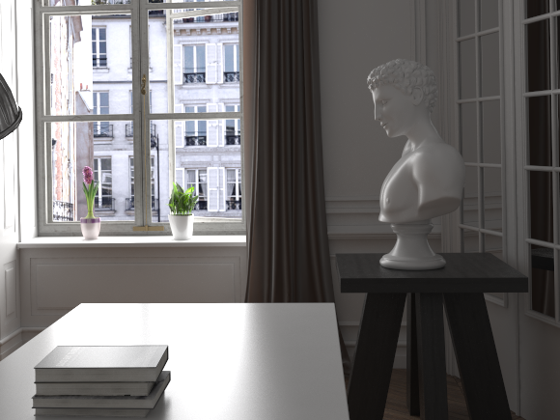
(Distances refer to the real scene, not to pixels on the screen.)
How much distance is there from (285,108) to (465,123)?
0.98 meters

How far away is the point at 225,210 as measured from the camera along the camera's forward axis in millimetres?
8561

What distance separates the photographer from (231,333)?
257 cm

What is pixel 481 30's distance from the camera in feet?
14.2

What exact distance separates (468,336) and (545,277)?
1.40 ft

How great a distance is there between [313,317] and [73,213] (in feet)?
20.0

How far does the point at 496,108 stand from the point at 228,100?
4.58 m

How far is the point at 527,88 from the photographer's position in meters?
3.92

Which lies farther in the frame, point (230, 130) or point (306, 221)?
point (230, 130)

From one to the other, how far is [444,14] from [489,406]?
210 cm

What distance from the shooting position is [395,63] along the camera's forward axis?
12.2 ft

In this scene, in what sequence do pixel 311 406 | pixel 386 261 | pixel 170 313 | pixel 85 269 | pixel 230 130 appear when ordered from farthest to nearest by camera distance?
pixel 230 130
pixel 85 269
pixel 386 261
pixel 170 313
pixel 311 406

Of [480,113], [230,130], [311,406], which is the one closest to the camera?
[311,406]

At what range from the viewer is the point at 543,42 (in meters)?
3.77

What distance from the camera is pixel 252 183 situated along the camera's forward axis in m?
4.80

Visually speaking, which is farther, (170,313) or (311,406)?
(170,313)

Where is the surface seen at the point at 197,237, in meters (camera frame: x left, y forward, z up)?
(0.54, 5.58, -0.17)

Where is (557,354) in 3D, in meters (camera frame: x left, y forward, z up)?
(-1.20, 3.80, -0.62)

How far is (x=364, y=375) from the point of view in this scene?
390 cm

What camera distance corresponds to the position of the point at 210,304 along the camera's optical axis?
3.01 metres

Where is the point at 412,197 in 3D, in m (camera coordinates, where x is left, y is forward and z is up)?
(-0.56, 3.65, 0.06)

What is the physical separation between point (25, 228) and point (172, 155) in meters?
1.18

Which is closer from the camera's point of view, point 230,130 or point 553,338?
point 553,338
